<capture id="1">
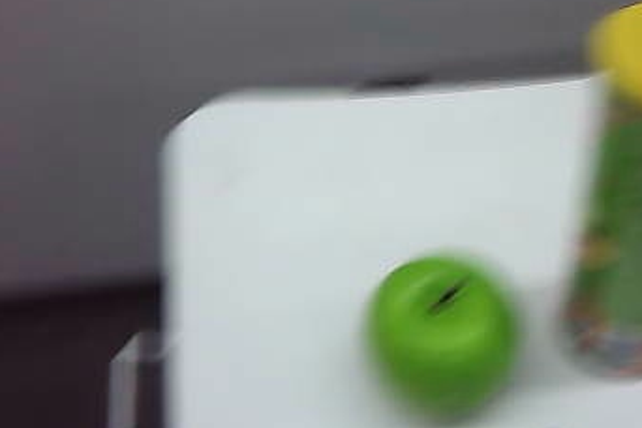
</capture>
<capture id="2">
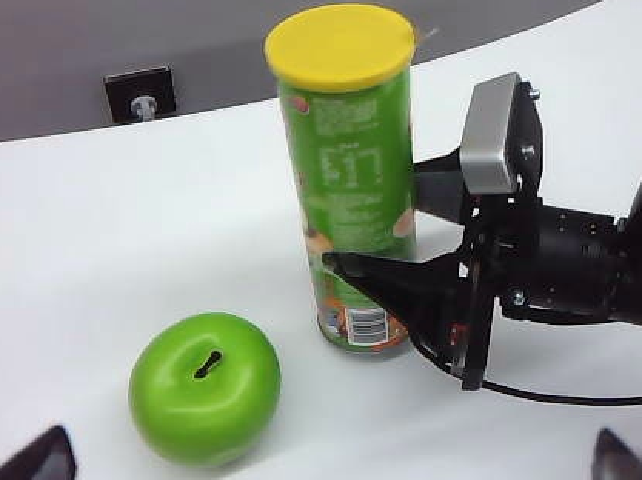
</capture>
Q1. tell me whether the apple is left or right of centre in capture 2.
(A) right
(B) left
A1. B

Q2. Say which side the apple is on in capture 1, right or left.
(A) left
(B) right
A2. B

